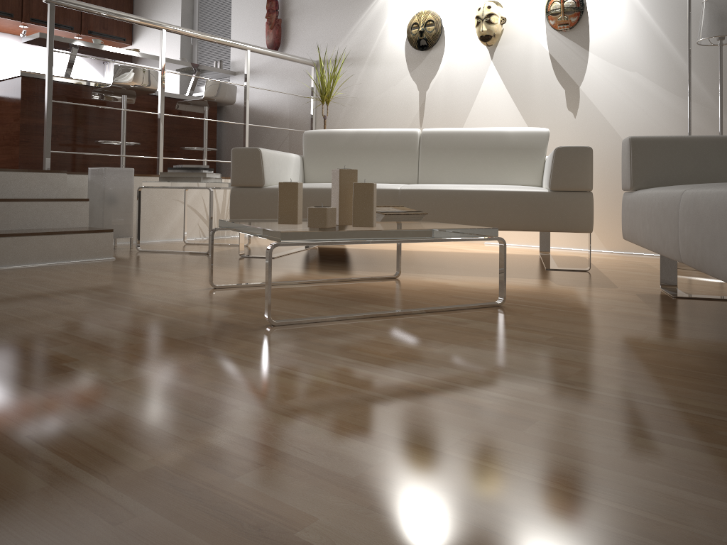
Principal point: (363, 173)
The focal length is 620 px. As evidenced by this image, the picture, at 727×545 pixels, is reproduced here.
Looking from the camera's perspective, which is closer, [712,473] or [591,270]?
[712,473]

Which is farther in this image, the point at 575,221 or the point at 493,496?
the point at 575,221

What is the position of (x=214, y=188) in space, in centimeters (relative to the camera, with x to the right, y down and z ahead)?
(-96, 10, 401)

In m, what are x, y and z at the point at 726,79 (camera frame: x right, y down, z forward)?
(2.03, -0.53, 3.48)

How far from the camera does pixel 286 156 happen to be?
351cm

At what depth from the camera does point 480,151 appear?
11.6ft

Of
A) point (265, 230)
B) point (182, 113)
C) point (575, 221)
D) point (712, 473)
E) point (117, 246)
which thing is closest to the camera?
point (712, 473)

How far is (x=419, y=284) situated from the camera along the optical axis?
2.43 metres

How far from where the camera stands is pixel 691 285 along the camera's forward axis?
2.49 meters

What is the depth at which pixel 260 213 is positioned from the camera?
3149 millimetres

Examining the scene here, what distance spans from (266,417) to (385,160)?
107 inches

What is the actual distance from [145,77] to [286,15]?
1481 millimetres

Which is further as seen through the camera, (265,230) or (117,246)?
(117,246)

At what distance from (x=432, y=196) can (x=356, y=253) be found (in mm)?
812

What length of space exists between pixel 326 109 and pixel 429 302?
351cm

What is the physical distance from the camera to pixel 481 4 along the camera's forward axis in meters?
4.36

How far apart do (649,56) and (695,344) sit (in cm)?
266

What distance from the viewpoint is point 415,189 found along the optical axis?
298 centimetres

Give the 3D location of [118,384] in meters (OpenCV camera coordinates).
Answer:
(-0.45, 0.39, 1.14)

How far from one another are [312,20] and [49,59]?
2.41 metres

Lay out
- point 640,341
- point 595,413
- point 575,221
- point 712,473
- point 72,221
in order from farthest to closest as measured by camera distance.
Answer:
point 72,221 → point 575,221 → point 640,341 → point 595,413 → point 712,473

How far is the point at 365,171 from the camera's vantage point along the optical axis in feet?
12.0

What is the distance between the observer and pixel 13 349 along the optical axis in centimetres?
138
